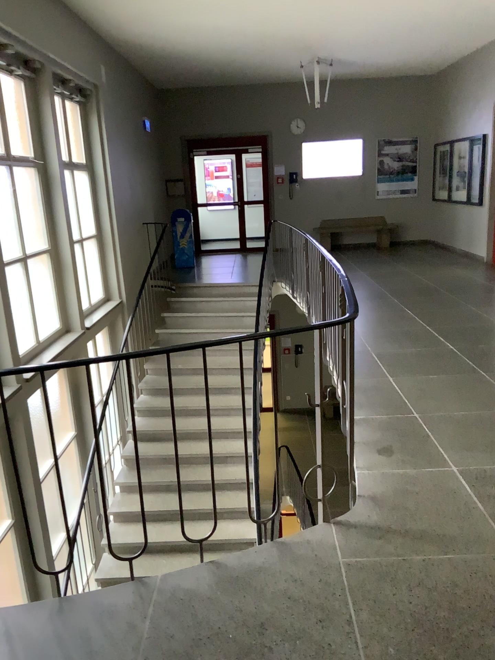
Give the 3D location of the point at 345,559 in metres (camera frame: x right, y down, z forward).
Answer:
(0.39, 0.94, 2.18)

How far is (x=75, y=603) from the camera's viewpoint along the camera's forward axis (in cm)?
201

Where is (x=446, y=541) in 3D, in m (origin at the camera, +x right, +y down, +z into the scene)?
(0.82, 0.90, 2.25)

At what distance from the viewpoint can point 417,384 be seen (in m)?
3.99

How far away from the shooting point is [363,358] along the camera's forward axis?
4.56m

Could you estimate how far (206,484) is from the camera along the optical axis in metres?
2.20

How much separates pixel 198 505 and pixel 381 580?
0.75 meters

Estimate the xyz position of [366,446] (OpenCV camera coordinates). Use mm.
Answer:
(678, 698, 3100)

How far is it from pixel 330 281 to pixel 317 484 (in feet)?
6.21

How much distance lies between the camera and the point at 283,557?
2.21m

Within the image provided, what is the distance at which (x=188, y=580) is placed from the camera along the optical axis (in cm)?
209

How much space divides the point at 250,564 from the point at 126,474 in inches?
24.3

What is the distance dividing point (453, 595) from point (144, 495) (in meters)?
1.19

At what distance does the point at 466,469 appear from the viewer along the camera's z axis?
280cm

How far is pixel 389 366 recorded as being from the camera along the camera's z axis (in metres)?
4.37

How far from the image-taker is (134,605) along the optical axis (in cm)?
198
